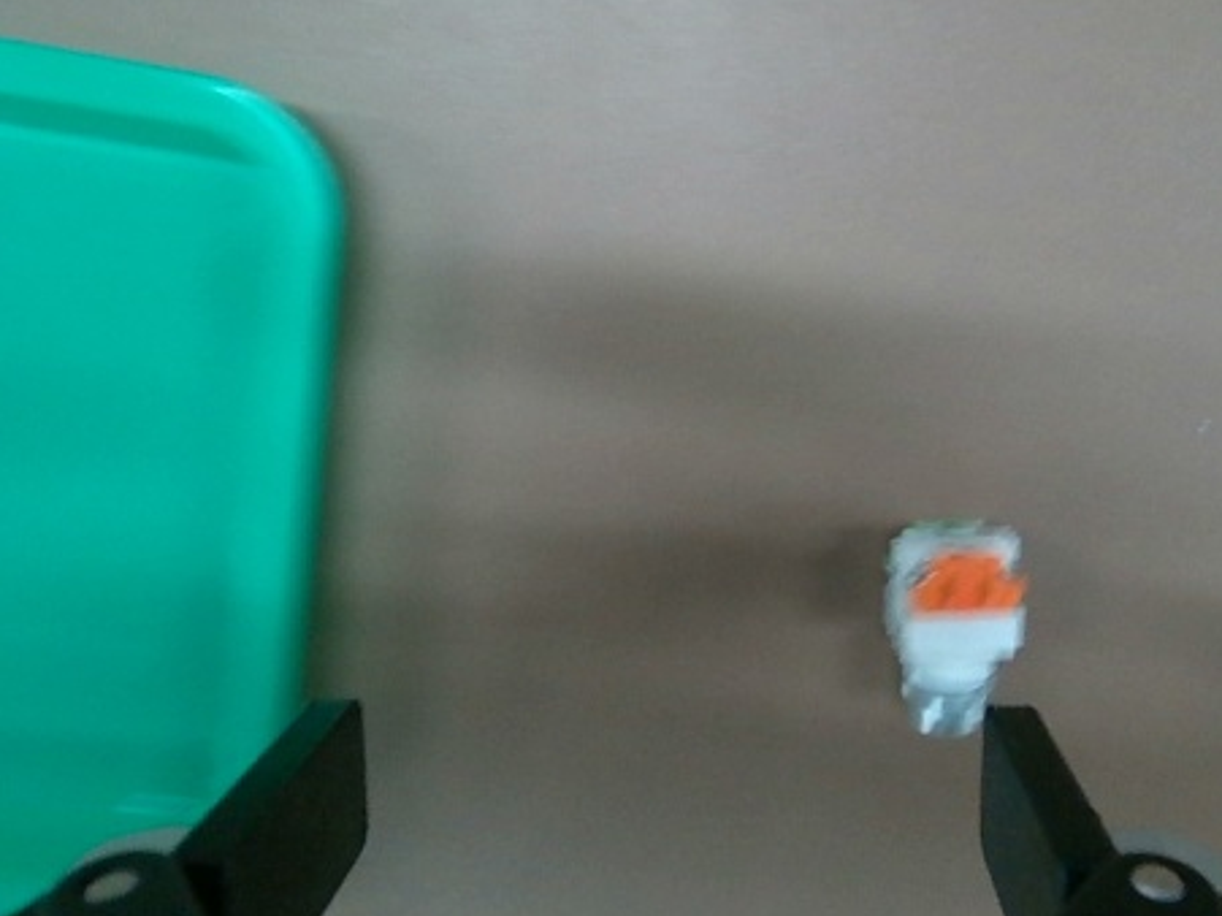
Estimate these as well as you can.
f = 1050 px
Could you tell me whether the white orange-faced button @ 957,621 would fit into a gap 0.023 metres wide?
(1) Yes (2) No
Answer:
2
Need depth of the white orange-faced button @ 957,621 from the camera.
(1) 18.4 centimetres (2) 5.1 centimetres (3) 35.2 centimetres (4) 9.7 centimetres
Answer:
3
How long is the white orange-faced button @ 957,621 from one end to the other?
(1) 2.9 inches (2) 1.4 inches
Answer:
1
